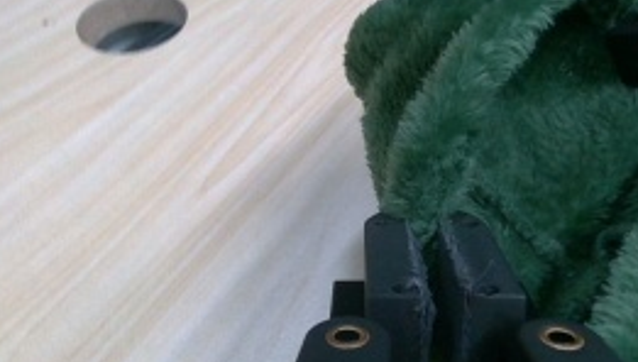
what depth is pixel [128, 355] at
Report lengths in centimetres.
16.1cm
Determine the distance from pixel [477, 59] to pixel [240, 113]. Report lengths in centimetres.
14.8cm
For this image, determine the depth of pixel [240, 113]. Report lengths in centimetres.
22.4cm
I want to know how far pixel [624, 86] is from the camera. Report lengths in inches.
5.5in
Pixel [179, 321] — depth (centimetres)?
16.7cm
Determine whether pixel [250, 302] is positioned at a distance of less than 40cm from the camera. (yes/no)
yes
